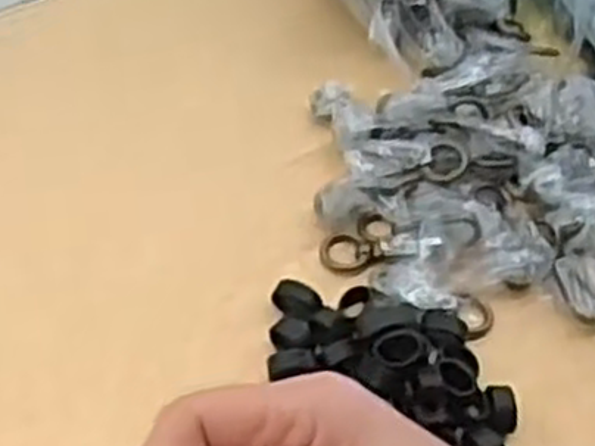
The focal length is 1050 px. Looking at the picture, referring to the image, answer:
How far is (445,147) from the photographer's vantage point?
20.39 inches

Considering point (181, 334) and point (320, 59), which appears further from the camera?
point (320, 59)

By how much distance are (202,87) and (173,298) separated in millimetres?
147

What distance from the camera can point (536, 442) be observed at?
44.8 centimetres

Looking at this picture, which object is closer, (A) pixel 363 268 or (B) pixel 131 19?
(A) pixel 363 268

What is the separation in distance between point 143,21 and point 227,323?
214 mm

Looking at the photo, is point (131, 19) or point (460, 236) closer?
point (460, 236)

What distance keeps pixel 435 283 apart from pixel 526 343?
0.051 m

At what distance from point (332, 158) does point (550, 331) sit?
138mm

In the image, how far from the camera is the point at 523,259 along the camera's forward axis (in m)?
0.494

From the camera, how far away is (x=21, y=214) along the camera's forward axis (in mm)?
497

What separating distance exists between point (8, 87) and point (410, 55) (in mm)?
220

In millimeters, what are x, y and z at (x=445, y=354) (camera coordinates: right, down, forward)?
(64, 57, 461)

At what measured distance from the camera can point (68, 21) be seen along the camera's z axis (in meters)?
0.590

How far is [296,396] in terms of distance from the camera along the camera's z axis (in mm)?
324

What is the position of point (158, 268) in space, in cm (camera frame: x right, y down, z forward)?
(-6.4, 2.1, 48.5)

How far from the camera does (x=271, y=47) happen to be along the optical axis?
1.941 ft

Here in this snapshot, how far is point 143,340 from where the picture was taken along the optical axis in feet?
1.507

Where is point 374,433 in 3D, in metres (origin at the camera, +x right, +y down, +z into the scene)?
(0.023, 0.063, 0.319)

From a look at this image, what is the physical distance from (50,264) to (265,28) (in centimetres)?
19.9

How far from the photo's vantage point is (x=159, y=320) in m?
0.466
